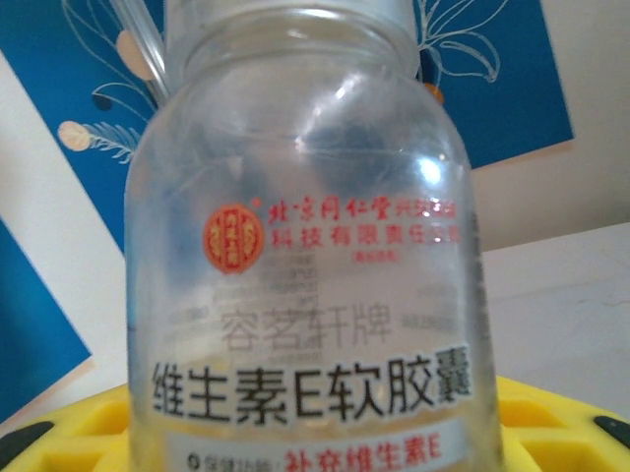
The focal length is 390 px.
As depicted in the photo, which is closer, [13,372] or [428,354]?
[428,354]

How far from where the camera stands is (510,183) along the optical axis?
0.632 meters

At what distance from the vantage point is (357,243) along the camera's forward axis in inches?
2.02

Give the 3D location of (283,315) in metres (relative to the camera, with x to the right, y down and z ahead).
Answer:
(-0.004, 0.010, 0.049)

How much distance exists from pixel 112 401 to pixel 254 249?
4.2 cm

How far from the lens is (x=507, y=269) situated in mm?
555

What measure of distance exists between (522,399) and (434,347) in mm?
27

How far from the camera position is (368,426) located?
0.154 feet

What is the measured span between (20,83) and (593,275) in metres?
0.830

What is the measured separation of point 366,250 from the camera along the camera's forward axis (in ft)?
0.168

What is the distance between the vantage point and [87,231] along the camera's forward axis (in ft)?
2.004

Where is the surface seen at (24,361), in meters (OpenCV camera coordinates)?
(-0.379, 0.164, 0.498)

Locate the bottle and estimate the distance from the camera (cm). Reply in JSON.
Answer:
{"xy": [305, 275], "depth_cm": 5.0}

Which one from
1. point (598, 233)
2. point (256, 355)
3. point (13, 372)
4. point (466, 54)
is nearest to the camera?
point (256, 355)

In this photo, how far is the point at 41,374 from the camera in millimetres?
510

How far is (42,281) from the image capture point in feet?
1.772

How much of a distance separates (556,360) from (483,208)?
34.6 cm

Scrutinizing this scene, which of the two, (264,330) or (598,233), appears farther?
(598,233)
